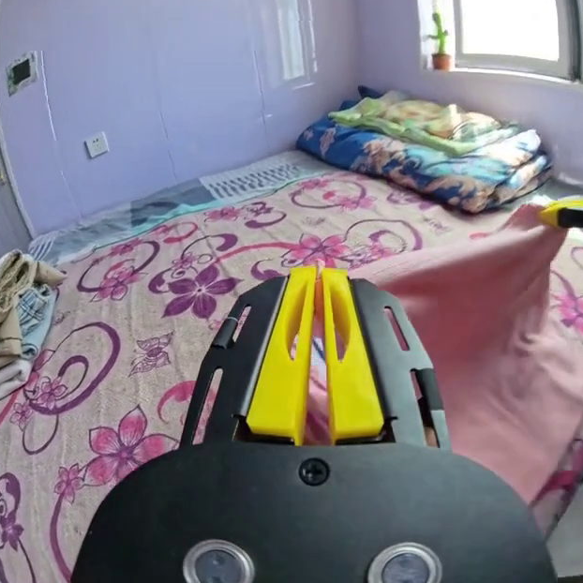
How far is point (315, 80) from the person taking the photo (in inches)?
58.62

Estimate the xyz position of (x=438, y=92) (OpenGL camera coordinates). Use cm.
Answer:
(88.4, 122.4, -116.5)

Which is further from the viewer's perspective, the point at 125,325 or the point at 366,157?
the point at 366,157

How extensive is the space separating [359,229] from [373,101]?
1201mm

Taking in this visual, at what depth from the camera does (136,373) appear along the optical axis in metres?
0.425

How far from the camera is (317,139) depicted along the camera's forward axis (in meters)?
1.393

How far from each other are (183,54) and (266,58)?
538 mm

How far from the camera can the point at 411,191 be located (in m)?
0.891

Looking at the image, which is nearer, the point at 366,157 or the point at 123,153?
the point at 366,157

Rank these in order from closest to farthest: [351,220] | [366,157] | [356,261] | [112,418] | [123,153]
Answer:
[112,418] < [356,261] < [351,220] < [366,157] < [123,153]

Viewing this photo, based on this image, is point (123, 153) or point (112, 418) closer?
point (112, 418)

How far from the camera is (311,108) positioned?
160.2cm

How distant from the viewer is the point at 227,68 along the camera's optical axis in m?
1.229

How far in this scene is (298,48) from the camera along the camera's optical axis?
131.1 cm

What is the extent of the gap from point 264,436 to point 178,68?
5.890 feet

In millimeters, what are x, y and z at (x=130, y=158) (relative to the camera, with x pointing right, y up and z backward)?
(-965, 744, -1272)

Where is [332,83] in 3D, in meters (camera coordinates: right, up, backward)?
(0.267, 1.524, -1.553)

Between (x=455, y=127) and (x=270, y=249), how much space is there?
96.5 cm

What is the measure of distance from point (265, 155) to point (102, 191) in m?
1.080

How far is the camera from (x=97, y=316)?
0.552 m

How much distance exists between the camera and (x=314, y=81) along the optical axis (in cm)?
149.2

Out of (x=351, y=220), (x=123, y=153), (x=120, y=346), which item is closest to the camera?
(x=120, y=346)

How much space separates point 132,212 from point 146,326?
95.6 centimetres
